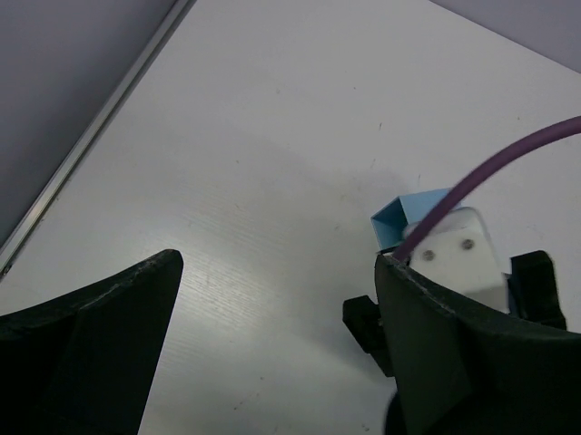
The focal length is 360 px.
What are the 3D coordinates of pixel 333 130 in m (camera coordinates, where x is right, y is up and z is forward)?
(0.055, 0.117, 0.457)

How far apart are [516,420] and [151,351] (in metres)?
0.106

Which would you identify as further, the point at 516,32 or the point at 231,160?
the point at 516,32

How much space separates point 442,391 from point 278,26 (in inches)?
20.26

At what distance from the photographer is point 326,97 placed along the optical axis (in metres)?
0.470

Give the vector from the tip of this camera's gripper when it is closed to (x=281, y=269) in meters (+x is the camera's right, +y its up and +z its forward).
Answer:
(-0.003, -0.037, 0.243)

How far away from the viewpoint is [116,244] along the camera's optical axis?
1.211 feet

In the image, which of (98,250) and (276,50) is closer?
(98,250)

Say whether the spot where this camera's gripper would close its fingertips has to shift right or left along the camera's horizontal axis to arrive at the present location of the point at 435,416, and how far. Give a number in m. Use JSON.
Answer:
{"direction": "right", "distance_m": 0.042}

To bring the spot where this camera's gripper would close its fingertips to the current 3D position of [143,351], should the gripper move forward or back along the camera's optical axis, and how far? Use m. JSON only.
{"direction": "back", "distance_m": 0.034}

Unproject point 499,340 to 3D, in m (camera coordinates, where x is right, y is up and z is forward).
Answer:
(0.036, -0.021, 0.061)

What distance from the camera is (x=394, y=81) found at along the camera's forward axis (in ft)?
1.637

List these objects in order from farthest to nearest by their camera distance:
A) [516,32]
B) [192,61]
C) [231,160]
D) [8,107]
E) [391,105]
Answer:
1. [516,32]
2. [391,105]
3. [192,61]
4. [231,160]
5. [8,107]

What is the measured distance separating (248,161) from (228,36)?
185 mm

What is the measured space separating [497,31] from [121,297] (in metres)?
0.690

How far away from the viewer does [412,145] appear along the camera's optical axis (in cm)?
47.2

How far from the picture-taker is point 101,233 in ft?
1.212

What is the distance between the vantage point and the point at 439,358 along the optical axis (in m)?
0.085

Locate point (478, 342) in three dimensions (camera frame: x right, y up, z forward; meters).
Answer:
(0.036, -0.023, 0.067)

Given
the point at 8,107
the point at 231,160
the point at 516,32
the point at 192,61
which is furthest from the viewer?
the point at 516,32

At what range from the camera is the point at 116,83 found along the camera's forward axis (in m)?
0.441

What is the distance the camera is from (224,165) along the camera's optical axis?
1.365ft

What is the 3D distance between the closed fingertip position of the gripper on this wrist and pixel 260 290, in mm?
241

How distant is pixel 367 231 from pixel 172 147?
0.248 meters

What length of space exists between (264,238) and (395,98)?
10.73 inches

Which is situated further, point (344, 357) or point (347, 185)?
point (347, 185)

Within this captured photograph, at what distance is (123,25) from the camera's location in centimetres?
42.2
